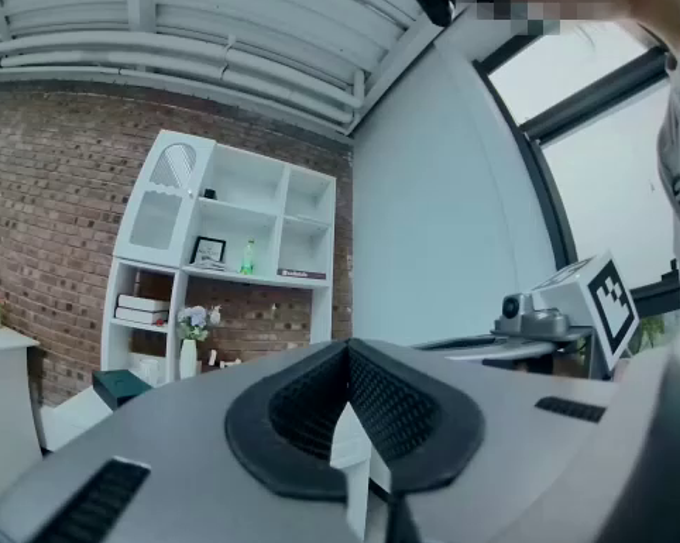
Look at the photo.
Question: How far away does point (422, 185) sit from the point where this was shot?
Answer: 102.8 centimeters.

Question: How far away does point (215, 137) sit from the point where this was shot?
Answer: 116.3 centimeters.

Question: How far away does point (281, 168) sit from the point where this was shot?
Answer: 108.3 centimeters.

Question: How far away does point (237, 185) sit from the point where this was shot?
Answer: 115.0 centimeters.

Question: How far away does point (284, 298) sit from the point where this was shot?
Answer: 127.5 centimeters.

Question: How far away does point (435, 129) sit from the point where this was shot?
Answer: 93.8 centimeters.

